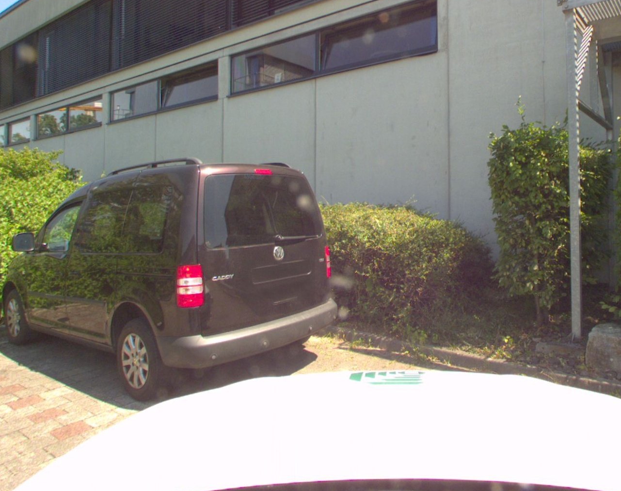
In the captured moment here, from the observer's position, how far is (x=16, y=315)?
5970 mm

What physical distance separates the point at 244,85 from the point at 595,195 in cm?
864

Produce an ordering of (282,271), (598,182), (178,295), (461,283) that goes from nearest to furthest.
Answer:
1. (178,295)
2. (282,271)
3. (598,182)
4. (461,283)

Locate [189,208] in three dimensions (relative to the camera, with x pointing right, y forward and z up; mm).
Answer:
(-882, 3735, 288)

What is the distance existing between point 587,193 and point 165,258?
4180 mm

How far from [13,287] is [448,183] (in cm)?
587

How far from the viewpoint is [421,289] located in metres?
5.04

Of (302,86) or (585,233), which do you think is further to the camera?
(302,86)

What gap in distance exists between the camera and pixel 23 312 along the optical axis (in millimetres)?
5840

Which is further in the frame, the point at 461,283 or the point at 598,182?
the point at 461,283

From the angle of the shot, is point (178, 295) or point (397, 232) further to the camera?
point (397, 232)

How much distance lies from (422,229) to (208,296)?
8.39 feet

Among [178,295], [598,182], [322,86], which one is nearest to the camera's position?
[178,295]

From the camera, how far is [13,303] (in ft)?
20.3

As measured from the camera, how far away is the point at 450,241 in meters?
5.32

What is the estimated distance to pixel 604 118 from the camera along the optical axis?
17.9 ft

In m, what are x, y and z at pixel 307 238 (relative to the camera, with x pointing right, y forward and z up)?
(0.00, 4.32, 0.07)

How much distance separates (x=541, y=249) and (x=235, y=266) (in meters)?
2.79

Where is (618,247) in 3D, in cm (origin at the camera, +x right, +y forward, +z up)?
(261, 366, -3)

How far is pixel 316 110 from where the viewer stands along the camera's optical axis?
9.04m

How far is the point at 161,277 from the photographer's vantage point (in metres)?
3.74

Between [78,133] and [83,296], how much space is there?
43.9 feet

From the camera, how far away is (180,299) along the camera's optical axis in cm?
356
